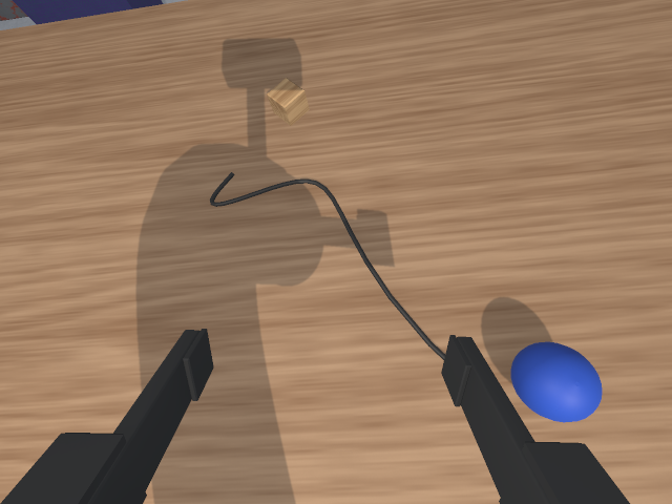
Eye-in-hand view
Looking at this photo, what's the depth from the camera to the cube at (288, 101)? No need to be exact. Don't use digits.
twenty-six centimetres

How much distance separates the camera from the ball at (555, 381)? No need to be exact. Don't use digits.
sixteen centimetres

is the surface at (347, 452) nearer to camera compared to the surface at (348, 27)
yes

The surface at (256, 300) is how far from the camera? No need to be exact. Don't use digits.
twenty-three centimetres

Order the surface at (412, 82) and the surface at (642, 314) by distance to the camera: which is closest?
the surface at (642, 314)

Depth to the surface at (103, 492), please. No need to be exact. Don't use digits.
seven centimetres

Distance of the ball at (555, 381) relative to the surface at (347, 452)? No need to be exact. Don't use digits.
thirteen centimetres

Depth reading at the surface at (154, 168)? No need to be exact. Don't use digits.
twenty-eight centimetres

